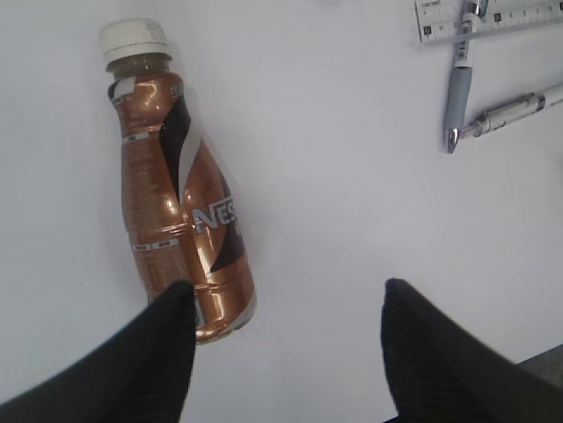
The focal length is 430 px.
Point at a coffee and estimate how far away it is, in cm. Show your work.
Pixel: (180, 207)
Opposite edges: (129, 19), (212, 341)
Apparent size = √((212 - 129)² + (341 - 19)²) = 333 px
True size ≈ 16.2 cm
Distance from the camera = focal length × true size / apparent size = 430 × 16.2 / 333 = 20.9 cm
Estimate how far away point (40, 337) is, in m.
0.258
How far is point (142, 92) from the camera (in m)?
0.209
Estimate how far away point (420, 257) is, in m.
0.301
